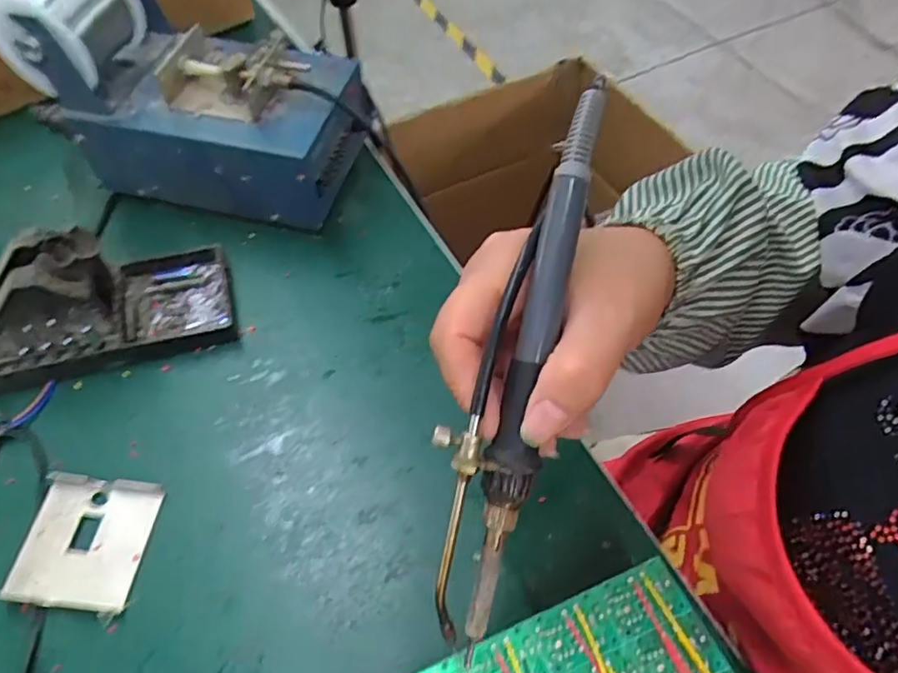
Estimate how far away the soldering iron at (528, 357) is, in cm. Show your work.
Edge pixels: (602, 80), (435, 613)
Actual span parallel to the image plane ≈ 20.4 cm
Span in the image = √((602 − 435)² + (613 − 80)²) = 559 px
Focal length ≈ 580 px
Distance = focal length × actual span ÷ span in the image = 580 × 20.4 ÷ 559 = 21.2 cm
